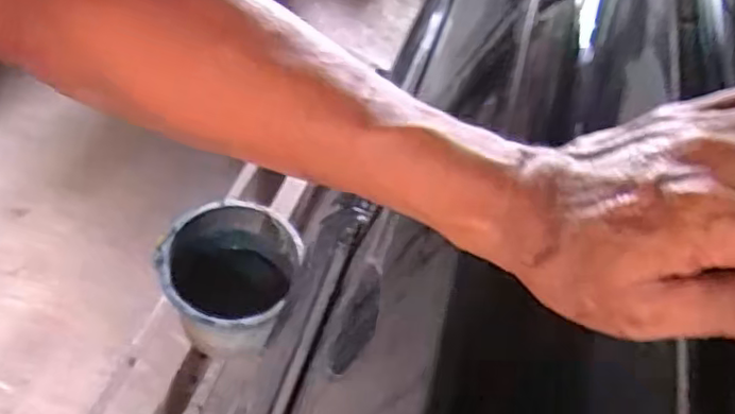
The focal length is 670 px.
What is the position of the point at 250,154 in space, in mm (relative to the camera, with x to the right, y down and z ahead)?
(-52, -23, 301)

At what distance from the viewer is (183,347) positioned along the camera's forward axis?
1.577m

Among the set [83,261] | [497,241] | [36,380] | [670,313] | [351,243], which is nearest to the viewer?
[670,313]

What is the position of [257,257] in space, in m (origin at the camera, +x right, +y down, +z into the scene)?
(-0.219, 0.101, 1.345)

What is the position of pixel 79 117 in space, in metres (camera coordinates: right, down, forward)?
(-0.775, -0.241, 1.812)

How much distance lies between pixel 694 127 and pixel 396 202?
12.0 centimetres

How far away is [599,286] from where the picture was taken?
0.806 ft

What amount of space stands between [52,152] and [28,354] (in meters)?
0.533

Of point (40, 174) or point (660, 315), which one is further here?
point (40, 174)

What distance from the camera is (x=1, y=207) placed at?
1.661 meters

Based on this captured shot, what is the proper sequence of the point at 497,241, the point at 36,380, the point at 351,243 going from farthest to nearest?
1. the point at 36,380
2. the point at 351,243
3. the point at 497,241

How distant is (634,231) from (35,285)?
1.657 meters

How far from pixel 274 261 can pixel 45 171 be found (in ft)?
2.536

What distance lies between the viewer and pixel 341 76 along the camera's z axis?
28.6cm

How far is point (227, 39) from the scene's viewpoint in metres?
0.282

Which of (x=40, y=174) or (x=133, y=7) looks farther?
(x=40, y=174)

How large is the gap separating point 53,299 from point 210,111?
1.524 metres

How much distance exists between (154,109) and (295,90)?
6.5cm

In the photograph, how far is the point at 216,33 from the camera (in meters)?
0.281

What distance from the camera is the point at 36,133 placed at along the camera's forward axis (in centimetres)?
176.5

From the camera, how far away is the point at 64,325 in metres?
1.602

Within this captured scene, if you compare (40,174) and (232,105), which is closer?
(232,105)

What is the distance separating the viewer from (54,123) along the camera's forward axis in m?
1.790
